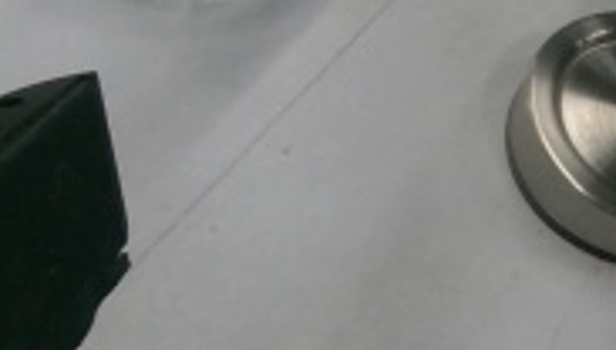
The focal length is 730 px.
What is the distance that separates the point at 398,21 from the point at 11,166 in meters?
0.163

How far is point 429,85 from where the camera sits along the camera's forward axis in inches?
8.15

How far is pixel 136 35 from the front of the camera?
217 mm

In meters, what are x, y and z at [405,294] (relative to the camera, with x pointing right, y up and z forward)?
(0.024, -0.029, 0.175)

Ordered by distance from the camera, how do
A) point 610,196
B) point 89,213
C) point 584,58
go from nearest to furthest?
point 89,213
point 610,196
point 584,58

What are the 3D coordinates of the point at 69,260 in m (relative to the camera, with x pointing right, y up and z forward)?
(-0.024, -0.009, 0.081)

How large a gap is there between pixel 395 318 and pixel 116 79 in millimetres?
101

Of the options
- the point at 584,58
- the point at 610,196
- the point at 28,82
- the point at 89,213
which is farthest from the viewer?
the point at 28,82

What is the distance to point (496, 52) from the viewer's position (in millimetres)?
213

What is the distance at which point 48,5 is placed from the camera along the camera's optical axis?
0.734ft

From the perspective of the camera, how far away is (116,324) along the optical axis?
0.173m

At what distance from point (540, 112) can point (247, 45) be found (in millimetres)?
87

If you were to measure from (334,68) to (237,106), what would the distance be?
0.098ft

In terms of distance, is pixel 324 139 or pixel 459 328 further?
pixel 324 139

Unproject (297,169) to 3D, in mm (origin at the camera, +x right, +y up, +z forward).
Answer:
(-2, 1, 193)

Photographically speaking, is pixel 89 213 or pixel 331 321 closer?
pixel 89 213

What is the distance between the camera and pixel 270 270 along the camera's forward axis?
7.04 inches

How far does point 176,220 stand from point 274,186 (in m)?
0.025

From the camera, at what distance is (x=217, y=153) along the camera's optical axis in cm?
19.6

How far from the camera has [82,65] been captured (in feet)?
0.694

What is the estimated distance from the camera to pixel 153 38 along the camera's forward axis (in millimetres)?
216

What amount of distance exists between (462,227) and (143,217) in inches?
3.11

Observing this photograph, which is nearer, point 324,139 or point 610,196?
point 610,196
